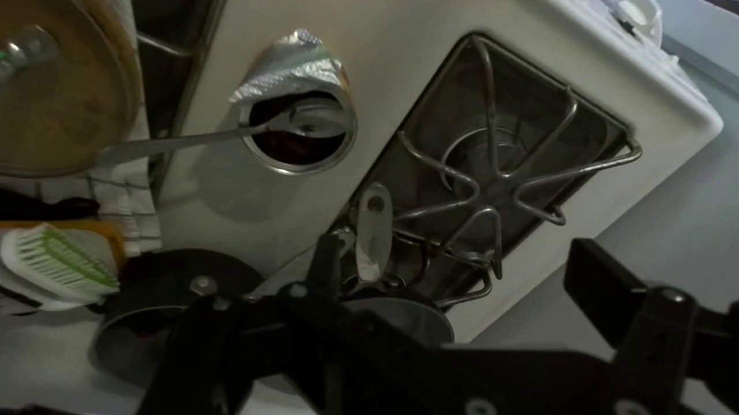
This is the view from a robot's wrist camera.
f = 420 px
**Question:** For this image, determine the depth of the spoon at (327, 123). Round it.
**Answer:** 31 centimetres

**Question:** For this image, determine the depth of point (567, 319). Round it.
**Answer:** 57 centimetres

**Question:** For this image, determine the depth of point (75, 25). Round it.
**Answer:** 25 centimetres

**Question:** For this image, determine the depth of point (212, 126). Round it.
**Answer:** 36 centimetres

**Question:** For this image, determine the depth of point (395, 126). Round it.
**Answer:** 38 centimetres

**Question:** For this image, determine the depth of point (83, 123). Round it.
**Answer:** 29 centimetres

